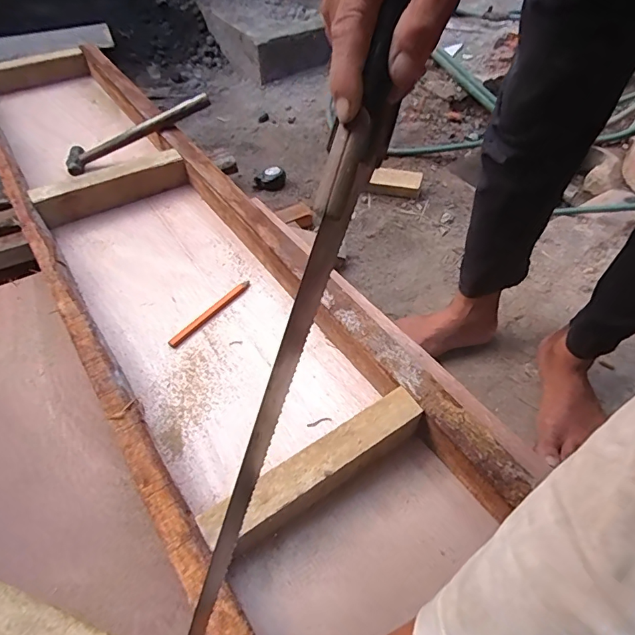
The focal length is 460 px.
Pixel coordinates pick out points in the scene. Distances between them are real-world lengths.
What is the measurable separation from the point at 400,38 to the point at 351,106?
1.84 inches

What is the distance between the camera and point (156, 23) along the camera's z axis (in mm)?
1693

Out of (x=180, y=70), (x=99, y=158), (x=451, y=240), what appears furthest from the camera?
(x=180, y=70)

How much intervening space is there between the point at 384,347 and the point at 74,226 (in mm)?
548

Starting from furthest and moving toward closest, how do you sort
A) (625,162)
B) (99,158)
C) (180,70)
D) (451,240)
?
1. (180,70)
2. (625,162)
3. (451,240)
4. (99,158)

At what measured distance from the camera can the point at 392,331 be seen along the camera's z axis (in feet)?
2.075

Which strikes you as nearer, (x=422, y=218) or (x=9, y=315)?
(x=9, y=315)

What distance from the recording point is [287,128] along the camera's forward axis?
1388 millimetres

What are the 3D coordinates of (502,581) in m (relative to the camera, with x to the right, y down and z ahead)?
(0.090, 0.128, 0.220)

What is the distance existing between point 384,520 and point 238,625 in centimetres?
17.0

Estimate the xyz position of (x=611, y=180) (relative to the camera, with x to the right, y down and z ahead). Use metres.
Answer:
(0.740, -0.345, 1.144)

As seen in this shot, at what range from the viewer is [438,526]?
44.8cm

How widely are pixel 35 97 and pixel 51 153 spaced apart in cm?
23.3

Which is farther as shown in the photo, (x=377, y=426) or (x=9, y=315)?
(x=9, y=315)

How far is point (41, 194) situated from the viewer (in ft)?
2.339

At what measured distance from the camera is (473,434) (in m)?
0.454

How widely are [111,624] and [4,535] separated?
14.5 cm

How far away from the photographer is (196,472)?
1.582ft

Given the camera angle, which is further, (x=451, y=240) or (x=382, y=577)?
(x=451, y=240)

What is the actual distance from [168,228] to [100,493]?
0.426 meters

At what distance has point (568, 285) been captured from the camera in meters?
0.916

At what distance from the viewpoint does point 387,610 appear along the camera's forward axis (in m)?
0.403

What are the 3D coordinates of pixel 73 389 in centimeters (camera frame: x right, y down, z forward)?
(-29.7, 8.8, 55.5)
